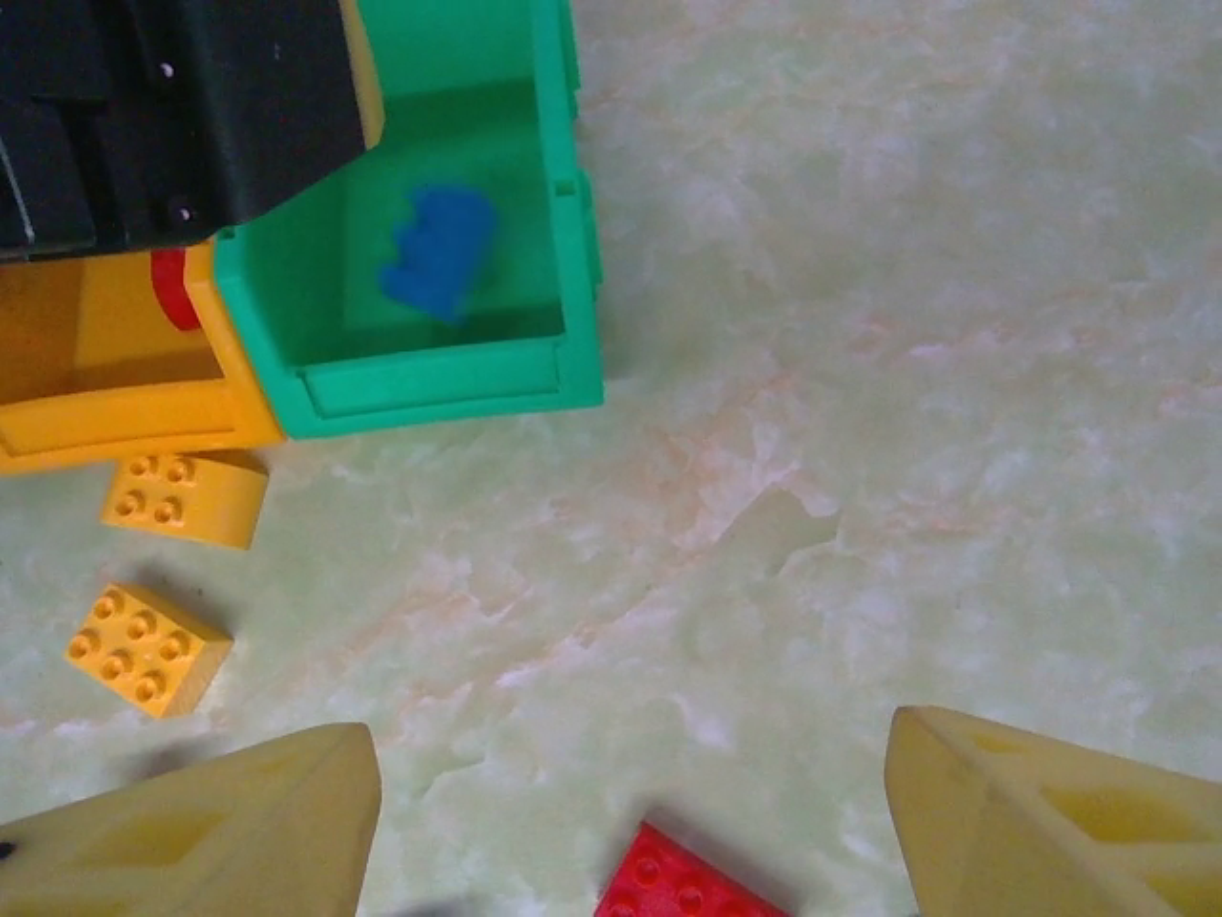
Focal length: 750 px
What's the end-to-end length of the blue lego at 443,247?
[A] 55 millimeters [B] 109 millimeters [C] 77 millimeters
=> [A]
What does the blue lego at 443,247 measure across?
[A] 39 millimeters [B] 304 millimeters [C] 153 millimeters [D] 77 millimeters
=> [A]
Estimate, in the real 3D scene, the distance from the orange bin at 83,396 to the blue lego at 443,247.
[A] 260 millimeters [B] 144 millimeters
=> [B]
